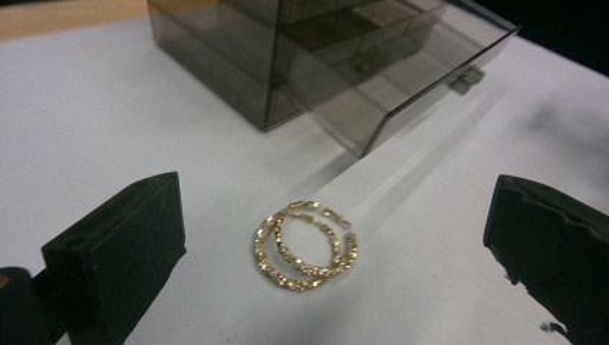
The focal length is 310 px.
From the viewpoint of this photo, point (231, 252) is 152 mm away.
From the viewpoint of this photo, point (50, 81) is 203 mm away.
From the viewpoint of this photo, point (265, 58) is 171 mm away.
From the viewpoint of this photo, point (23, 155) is 164 mm away.
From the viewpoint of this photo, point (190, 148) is 189 mm away.
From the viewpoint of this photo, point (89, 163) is 168 mm away.
